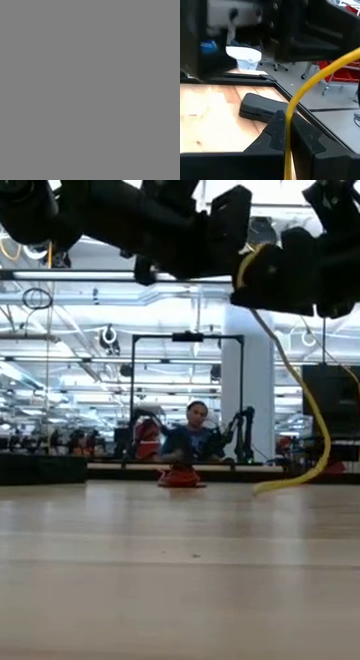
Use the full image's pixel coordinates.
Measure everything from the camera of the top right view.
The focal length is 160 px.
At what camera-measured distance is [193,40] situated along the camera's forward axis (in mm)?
62

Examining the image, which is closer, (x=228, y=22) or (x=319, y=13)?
(x=228, y=22)

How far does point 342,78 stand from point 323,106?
3.277 feet

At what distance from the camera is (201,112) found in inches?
16.17

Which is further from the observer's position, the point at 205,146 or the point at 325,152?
the point at 205,146

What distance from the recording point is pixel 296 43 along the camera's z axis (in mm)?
107

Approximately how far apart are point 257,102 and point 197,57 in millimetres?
388

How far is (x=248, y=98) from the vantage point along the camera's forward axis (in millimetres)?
458

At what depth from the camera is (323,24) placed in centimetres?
10.4

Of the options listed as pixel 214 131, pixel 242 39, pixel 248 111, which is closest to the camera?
pixel 242 39

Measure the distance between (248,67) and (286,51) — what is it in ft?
5.457

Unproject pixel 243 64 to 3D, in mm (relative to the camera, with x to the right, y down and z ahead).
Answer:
(-270, -265, 1676)

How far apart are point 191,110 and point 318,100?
98.08 inches

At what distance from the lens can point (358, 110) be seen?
9.021 ft

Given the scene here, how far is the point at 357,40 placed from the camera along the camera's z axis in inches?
4.02

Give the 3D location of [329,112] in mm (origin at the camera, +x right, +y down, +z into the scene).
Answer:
(883, 339, 2395)

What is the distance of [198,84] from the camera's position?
53.3cm
